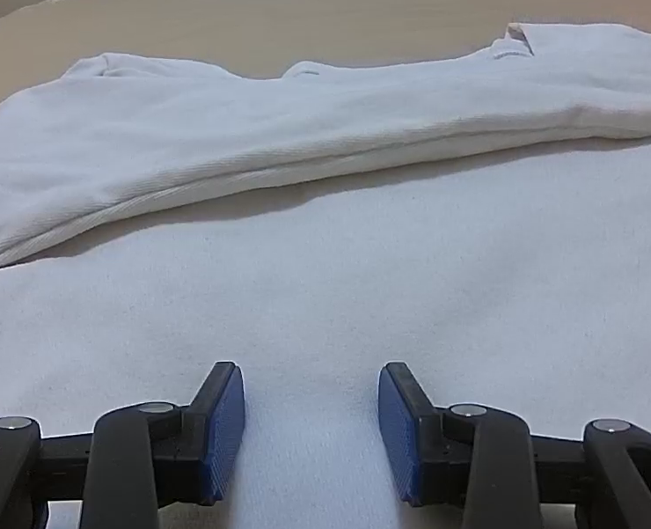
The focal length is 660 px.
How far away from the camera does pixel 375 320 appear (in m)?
0.18

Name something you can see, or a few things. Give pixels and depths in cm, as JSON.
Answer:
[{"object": "white shirt", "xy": [422, 273], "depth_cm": 19.4}]

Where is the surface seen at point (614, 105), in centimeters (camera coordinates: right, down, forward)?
(13.4, -7.2, 27.9)

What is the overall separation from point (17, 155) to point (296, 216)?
0.474 ft

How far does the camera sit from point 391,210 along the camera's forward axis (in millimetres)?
224

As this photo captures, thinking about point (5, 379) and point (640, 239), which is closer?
point (5, 379)

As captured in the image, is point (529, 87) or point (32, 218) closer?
point (32, 218)

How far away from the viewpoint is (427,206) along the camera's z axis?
0.740ft

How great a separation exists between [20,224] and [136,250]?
0.05 meters

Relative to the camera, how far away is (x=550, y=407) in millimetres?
145

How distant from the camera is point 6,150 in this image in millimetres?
289

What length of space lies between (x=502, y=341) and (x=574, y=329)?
20 millimetres

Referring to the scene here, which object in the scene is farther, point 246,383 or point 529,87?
point 529,87

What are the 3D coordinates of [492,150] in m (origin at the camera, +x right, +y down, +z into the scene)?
(0.071, -0.048, 0.273)

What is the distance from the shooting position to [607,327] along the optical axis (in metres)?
0.17

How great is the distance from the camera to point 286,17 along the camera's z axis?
685 millimetres

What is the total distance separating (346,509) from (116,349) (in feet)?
0.26

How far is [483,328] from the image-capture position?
172mm
